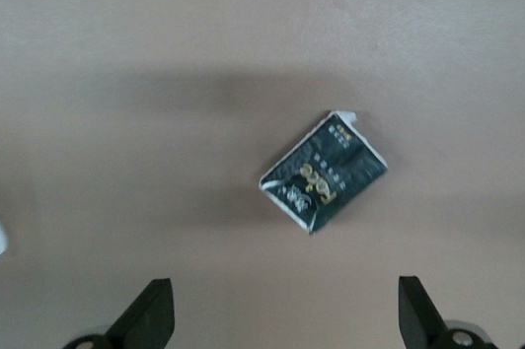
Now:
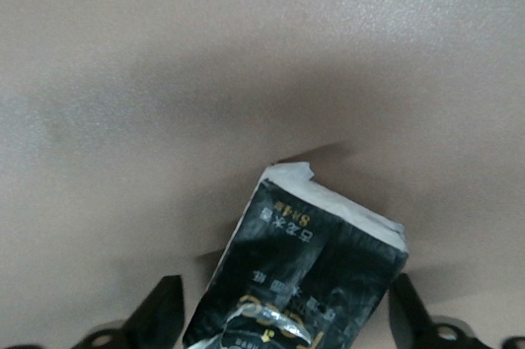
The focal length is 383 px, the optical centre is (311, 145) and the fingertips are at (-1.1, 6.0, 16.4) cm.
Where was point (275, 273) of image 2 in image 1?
[325, 157]
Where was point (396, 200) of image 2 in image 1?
[386, 151]
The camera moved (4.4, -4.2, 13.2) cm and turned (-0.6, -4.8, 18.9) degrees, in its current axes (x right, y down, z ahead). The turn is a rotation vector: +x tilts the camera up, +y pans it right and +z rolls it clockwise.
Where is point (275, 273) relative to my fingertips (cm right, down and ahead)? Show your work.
In image 1: (325, 157)
Lens distortion: small
Corrected for the turn = (325, 157) rotated by (0.6, 4.8, -18.9) degrees = (359, 143)
Disparity in y = 143 - 273 = -130 px
Pixels from centre = 143 - 145 = -2 px
Depth = (focal length * move down - pixels from centre * move ahead) / disparity = (383 * (-4.2) - (-2) * 13.2) / (-130) = (-1608.6 - (-26.4)) / (-130) = -1582.2 / (-130) = 12.2 cm
Right of the camera = (x - centre x) * depth / focal length = (275 - 311) * 12.2 / 383 = -1.1 cm
Down from the camera = (y - centre y) * depth / focal length = (273 - 145) * 12.2 / 383 = 4.1 cm
From the fingertips = (right, down, depth) - fingertips = (-1.1, 4.1, 12.2) - (-1.1, 6.0, 16.4) = (0.0, -1.9, -4.2) cm
Between the fingers? no
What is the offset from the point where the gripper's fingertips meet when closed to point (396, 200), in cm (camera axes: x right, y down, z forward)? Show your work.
In image 1: (386, 151)
Lens distortion: small
Corrected for the turn = (386, 151) rotated by (0.6, 4.8, -18.9) degrees = (417, 117)
Disparity in y = 117 - 200 = -83 px
Pixels from centre = 117 - 145 = -28 px
Depth = (focal length * move down - pixels from centre * move ahead) / disparity = (383 * (-4.2) - (-28) * 13.2) / (-83) = (-1608.6 - (-369.6)) / (-83) = -1239 / (-83) = 14.9 cm
Right of the camera = (x - centre x) * depth / focal length = (396 - 311) * 14.9 / 383 = 3.3 cm
Down from the camera = (y - centre y) * depth / focal length = (200 - 145) * 14.9 / 383 = 2.1 cm
From the fingertips = (right, down, depth) - fingertips = (3.3, 2.1, 14.9) - (-1.1, 6.0, 16.4) = (4.4, -3.9, -1.5) cm
Between the fingers? no
